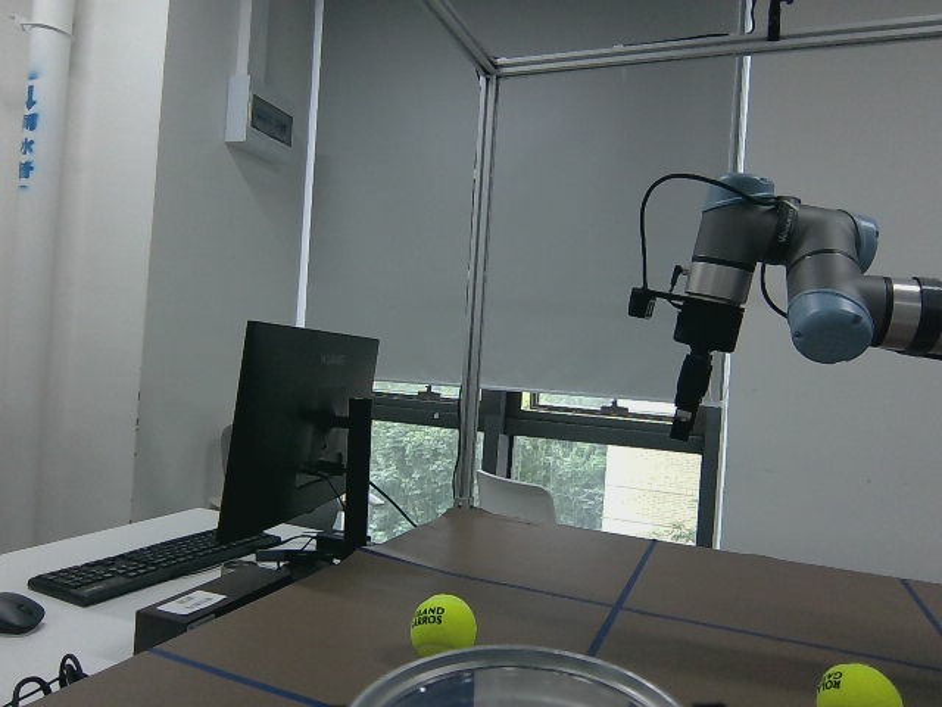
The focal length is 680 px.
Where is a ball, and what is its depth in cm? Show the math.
Position in the image: (443, 619)
Edges: (411, 629), (475, 615)
Span in pixels = √((475 - 411)² + (629 - 615)²) = 66 px
Physical span ≈ 6.6 cm
Distance from the camera = focal length · physical span / span in pixels = 680 · 6.6 / 66 = 68.0 cm
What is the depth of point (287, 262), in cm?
277.2
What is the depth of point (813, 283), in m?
0.73
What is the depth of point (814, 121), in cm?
221.8
